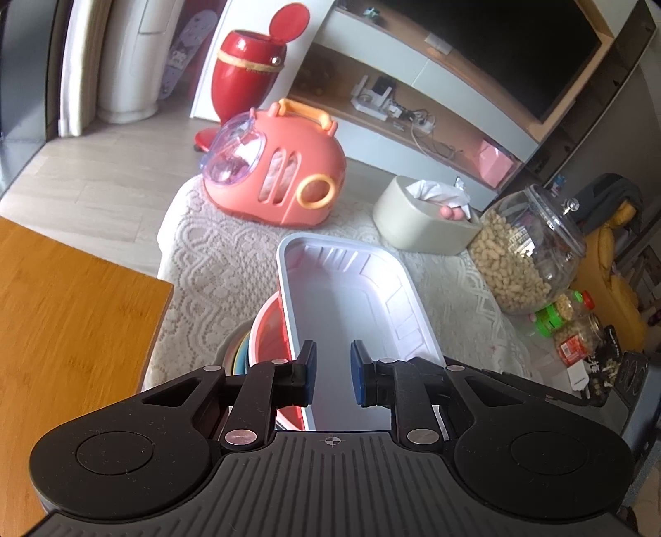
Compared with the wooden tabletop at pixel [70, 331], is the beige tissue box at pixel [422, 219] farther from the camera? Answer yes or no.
Yes
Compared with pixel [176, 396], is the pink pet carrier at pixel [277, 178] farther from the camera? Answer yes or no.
Yes
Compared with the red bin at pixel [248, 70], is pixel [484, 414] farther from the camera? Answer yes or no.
No
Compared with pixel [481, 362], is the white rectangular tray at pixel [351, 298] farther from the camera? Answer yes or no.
No
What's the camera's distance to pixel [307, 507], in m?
0.041
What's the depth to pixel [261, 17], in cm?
94.7
